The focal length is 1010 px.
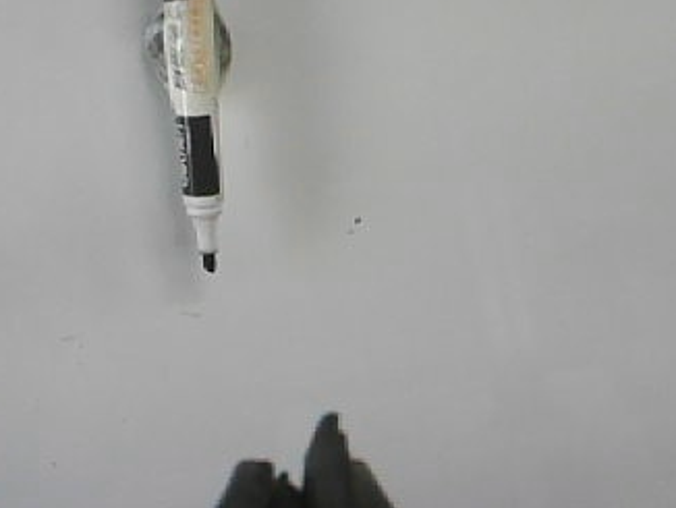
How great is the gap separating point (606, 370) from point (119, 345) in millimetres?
203

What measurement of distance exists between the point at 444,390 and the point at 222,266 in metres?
0.108

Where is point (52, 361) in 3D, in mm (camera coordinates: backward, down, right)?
(-391, 42, -111)

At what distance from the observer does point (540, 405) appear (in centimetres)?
43.2

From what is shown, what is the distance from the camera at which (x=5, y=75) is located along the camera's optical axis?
0.355 meters

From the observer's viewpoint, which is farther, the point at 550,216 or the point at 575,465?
the point at 575,465

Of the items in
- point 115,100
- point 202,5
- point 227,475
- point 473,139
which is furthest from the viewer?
point 227,475

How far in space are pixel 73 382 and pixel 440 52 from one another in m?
0.189

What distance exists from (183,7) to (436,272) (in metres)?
0.144

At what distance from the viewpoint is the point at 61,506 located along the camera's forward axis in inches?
16.20

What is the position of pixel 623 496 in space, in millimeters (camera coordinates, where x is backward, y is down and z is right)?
(-454, 108, 127)

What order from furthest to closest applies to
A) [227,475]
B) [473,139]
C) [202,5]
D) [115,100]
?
[227,475] → [473,139] → [115,100] → [202,5]

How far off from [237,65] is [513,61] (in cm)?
10.2

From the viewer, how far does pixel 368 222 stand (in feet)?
1.294

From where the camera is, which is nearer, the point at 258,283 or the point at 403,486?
the point at 258,283

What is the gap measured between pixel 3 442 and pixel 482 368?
196 millimetres

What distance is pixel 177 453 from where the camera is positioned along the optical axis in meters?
0.413

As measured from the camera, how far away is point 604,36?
0.387 metres

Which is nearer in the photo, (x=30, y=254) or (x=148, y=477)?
(x=30, y=254)

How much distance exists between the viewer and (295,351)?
40.6cm

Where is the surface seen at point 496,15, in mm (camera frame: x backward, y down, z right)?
(-378, -87, 58)

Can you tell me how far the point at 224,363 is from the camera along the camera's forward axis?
0.403 metres

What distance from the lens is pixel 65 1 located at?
35.1 cm
